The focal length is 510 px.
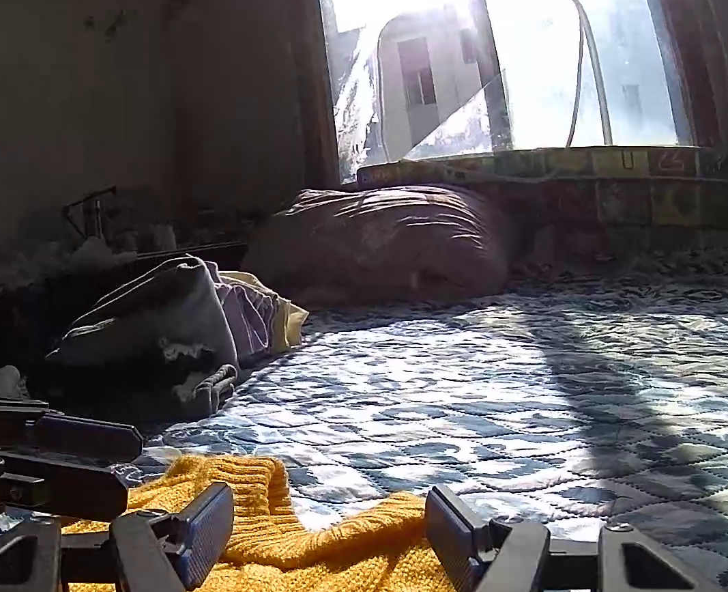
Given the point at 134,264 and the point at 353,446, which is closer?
the point at 353,446

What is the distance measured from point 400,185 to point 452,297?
2.297ft

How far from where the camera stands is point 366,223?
1255 millimetres

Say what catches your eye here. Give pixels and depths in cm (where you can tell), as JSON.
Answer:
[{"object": "mauve bundled duvet", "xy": [389, 240], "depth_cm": 122.4}, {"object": "window", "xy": [478, 35]}]

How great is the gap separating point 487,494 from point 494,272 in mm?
962

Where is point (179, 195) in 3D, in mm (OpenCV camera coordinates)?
(-835, -482, 2213)

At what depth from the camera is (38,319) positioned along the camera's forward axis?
3.980ft

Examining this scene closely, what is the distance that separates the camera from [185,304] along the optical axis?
0.549 m

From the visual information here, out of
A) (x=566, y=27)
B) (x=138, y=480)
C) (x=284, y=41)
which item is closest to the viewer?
(x=138, y=480)

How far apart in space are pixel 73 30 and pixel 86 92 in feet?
1.035

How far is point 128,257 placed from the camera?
1367mm

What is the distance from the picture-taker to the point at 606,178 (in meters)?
1.438

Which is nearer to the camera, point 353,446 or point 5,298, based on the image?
point 353,446

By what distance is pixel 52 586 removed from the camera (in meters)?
0.056

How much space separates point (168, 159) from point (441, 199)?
1.410m

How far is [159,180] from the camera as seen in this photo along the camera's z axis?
2116 millimetres

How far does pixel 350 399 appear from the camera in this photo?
50.5 cm

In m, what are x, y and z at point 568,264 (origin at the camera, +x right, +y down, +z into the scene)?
(0.653, -0.116, 1.543)
